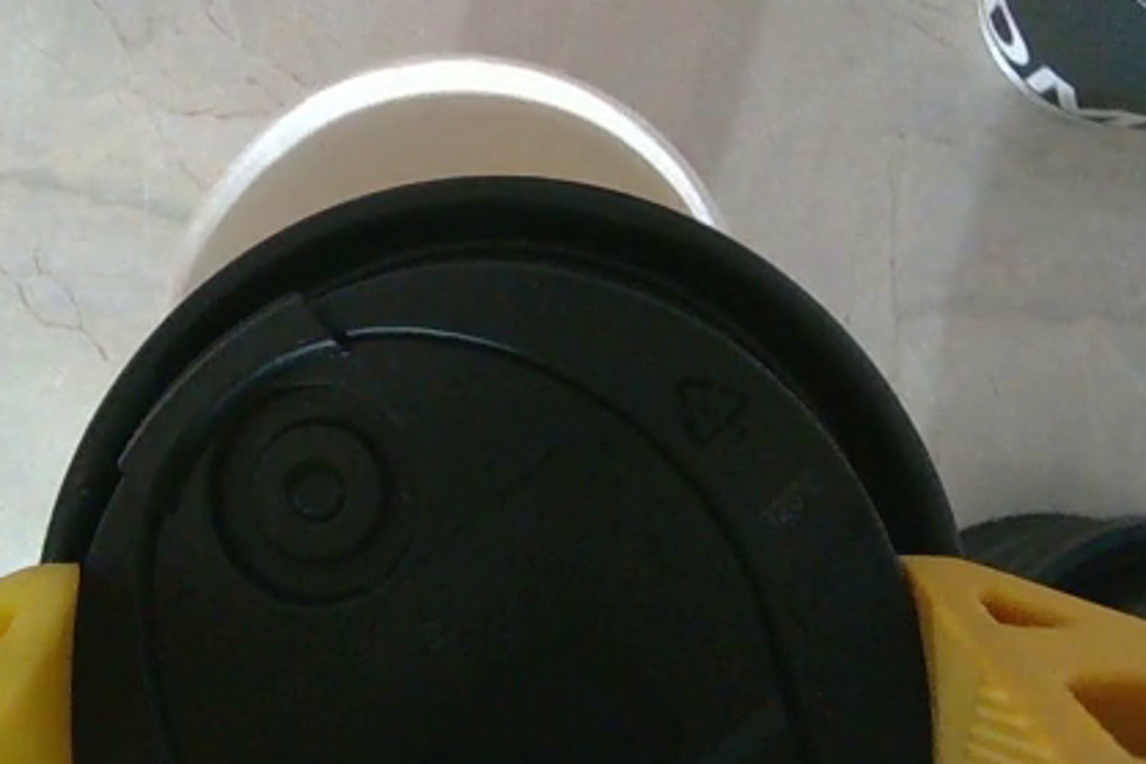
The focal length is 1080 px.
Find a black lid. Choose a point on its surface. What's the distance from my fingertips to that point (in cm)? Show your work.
Where the fingertips would meet: pixel (496, 636), depth ≈ 9.3 cm
Black lid: pixel (482, 542), depth ≈ 8.8 cm
Forward = object depth − fingertip depth = 8.8 − 9.3 = -0.5 cm
Right of the fingertips ≈ -0.1 cm
Down from the fingertips ≈ -1.0 cm
Distance = √(forward² + right² + down²) = √((-0.5)² + (-0.1)² + (-1.0)²) = 1.1 cm
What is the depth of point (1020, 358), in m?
0.24
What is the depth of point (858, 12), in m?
0.25
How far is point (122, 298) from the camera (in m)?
0.28
